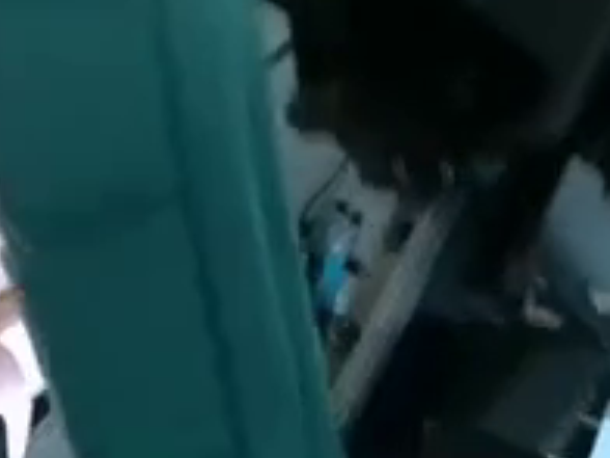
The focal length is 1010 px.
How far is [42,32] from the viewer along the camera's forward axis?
0.074 metres

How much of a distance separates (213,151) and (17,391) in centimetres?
52.6

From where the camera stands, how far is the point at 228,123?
3.14 inches

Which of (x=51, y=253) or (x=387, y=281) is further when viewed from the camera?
(x=387, y=281)

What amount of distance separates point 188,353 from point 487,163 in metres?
0.088

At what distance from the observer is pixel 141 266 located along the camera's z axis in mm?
82

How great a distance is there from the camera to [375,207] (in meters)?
0.178

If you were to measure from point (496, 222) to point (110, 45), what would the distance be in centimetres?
10.2

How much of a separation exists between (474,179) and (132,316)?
3.61 inches

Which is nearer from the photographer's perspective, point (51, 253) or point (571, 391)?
point (51, 253)

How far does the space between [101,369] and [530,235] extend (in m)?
0.098

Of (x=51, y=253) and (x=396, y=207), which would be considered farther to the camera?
(x=396, y=207)

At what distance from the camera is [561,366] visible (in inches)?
6.32

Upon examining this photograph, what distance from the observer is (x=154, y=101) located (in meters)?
0.078

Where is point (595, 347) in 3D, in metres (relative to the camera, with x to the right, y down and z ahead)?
(0.043, 0.018, 0.161)

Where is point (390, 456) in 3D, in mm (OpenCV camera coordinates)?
(13, 35, 159)

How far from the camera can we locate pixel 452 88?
0.162m

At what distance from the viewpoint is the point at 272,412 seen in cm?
9.0

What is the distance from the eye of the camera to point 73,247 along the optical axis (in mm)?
80

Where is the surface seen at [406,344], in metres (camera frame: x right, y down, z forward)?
(0.015, 0.018, 0.166)

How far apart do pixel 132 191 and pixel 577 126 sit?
3.72 inches
